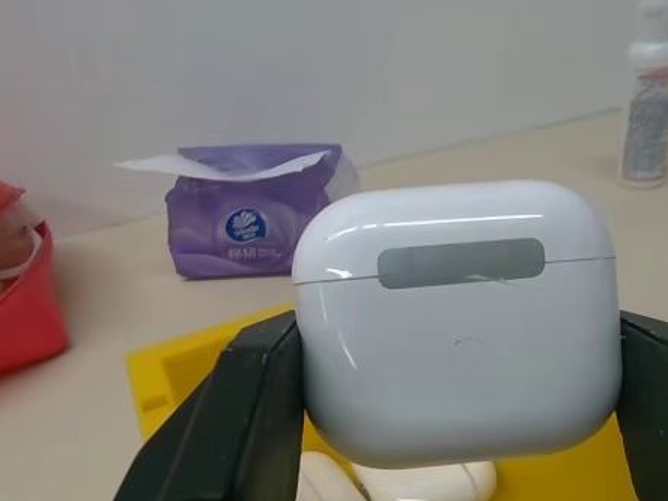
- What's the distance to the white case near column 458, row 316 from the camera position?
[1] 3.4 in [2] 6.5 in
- [1] 3.4 in
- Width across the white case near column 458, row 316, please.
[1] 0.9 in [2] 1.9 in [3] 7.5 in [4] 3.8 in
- [2] 1.9 in
